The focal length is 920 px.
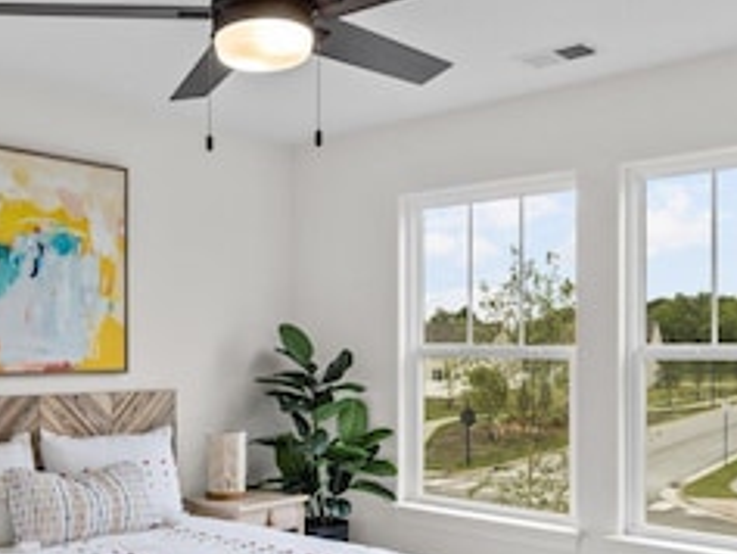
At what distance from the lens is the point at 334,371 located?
195 inches

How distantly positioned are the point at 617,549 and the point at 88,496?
2255 millimetres

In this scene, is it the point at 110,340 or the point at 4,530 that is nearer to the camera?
the point at 4,530

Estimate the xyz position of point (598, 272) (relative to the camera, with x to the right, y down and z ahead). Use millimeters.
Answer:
(1008, -8, 4192)

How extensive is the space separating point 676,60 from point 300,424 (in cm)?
251

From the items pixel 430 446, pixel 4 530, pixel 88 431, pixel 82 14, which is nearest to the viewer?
pixel 82 14

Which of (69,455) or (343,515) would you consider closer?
(69,455)

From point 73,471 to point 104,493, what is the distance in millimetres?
274

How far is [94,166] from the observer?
4.26 m

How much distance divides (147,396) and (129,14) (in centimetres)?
247

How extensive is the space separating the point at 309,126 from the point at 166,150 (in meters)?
0.78

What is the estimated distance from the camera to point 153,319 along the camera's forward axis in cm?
454

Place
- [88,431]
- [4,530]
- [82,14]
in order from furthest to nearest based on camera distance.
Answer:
[88,431], [4,530], [82,14]

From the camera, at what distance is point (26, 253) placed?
157 inches

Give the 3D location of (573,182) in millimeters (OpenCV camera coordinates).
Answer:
(918, -419, 4309)

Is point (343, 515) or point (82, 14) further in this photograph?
point (343, 515)

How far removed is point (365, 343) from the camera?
16.5 ft

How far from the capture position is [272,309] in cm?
522

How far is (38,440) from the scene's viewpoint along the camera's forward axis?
3.93 metres

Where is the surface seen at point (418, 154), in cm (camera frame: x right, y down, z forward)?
(24, -62, 485)

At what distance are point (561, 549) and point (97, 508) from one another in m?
2.07

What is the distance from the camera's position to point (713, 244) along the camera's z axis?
396 cm

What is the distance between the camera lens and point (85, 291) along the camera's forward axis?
4.20 m
